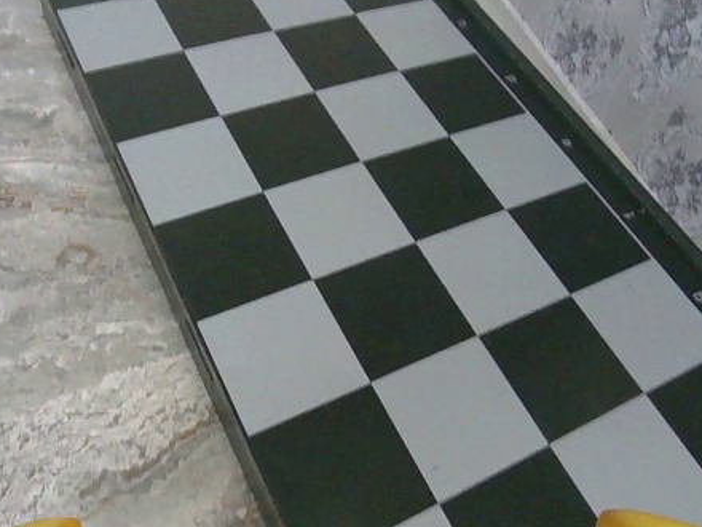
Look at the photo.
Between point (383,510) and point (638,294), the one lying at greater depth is point (638,294).
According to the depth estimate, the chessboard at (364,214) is twenty-two centimetres from the camera.
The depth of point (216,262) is twenty centimetres.
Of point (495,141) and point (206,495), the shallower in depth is point (206,495).
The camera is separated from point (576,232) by twenty-three centimetres.
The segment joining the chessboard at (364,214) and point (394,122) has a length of five centimetres.
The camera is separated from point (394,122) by twenty-five centimetres.
